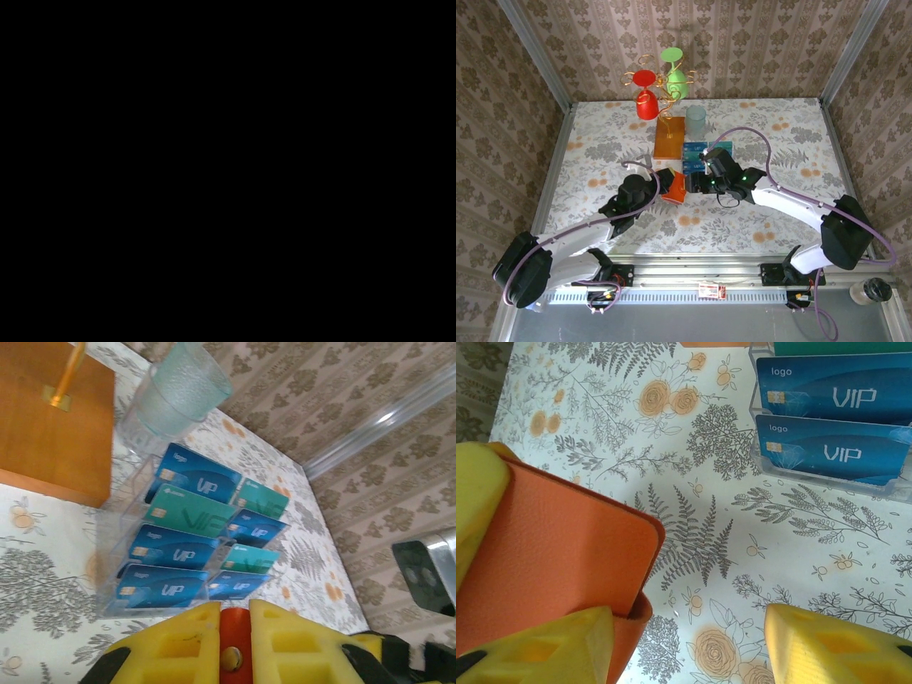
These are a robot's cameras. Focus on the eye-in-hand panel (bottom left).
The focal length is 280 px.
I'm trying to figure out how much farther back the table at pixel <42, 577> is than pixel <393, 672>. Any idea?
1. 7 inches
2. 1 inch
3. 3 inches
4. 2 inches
4. 2 inches
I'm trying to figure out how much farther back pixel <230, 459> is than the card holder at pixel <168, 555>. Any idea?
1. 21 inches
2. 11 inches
2. 11 inches
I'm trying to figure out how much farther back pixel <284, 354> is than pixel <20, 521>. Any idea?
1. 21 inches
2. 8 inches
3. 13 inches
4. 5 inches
3. 13 inches
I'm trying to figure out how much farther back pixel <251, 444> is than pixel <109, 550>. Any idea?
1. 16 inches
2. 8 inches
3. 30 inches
1. 16 inches
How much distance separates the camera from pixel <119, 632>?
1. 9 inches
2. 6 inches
1. 9 inches
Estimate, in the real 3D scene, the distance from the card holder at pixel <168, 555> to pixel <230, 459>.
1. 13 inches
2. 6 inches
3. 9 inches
1. 13 inches
